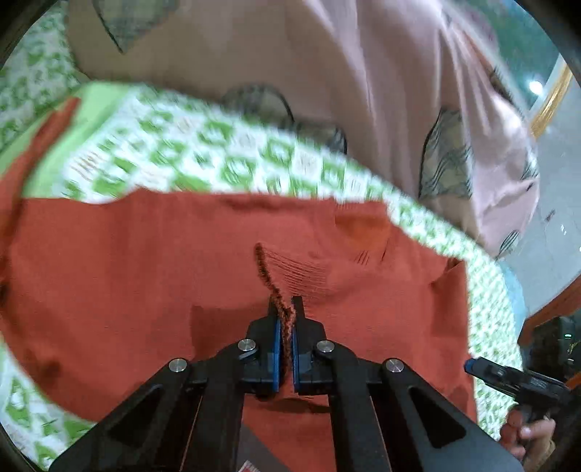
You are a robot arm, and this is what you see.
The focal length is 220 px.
Query: Estimate the true distance between point [241, 286] and point [362, 125]. Use cm. A rough figure will do. Spell it out.
Result: Twenty-seven centimetres.
Query: Quick one: depth of point [186, 367] (cm)? A rough figure will do. Spell it out.
Result: Six centimetres.
Query: Of the two, point [241, 286] and point [265, 77], which one is farther back?
Result: Point [265, 77].
Query: What's the depth of point [320, 385] in this frame (cm)? A rough figure will do. Spell it out.
Result: Six centimetres.
